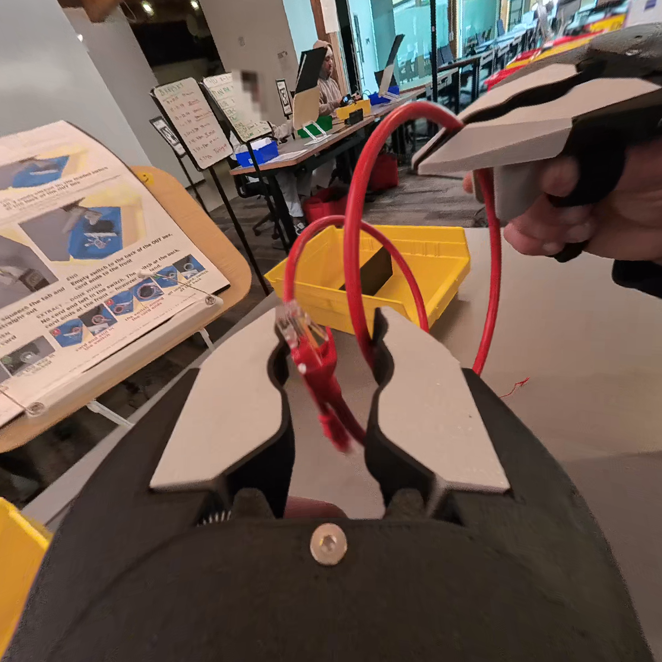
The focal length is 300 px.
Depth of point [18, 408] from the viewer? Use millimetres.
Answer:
roughly 283 millimetres
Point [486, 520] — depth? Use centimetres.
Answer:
roughly 5.5 centimetres
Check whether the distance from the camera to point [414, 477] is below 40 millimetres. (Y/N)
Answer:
N
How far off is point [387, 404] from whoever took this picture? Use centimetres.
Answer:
roughly 7.9 centimetres
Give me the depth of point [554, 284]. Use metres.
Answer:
roughly 0.483 metres
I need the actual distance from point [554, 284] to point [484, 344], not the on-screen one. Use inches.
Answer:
roughly 14.8 inches
